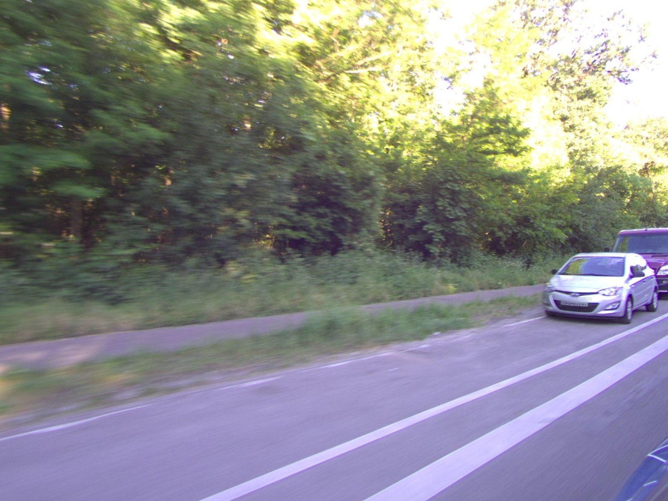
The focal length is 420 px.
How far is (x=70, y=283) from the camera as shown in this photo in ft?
26.5

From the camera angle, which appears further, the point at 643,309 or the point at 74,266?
the point at 643,309

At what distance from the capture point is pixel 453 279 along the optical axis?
15108 mm

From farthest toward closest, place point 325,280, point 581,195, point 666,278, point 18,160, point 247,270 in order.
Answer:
point 581,195, point 666,278, point 325,280, point 247,270, point 18,160

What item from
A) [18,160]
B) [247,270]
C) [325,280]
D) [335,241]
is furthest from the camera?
[335,241]

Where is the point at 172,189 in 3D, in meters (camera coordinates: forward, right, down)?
(8.64, -3.36, -1.22)

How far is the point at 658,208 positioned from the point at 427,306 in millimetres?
48837

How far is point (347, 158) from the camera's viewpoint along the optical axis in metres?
13.1

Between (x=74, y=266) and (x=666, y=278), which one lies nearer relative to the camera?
(x=74, y=266)

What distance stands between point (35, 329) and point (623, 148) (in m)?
40.0

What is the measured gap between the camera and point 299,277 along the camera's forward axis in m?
10.9

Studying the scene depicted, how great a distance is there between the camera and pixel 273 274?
10103 millimetres

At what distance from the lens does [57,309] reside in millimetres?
7222

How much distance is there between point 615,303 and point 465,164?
8985mm

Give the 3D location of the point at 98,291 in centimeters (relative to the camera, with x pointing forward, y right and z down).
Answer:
(816, -464, 77)

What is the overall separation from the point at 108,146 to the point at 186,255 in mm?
2894

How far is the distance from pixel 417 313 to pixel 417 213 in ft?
27.0

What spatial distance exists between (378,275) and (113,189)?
787 cm

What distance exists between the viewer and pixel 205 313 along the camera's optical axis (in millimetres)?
8655

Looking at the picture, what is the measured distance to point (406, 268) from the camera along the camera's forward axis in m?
14.1

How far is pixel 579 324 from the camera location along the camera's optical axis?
884 cm

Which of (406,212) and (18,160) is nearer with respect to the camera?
(18,160)

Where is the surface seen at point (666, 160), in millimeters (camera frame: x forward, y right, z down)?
(42993, 33462, -8707)
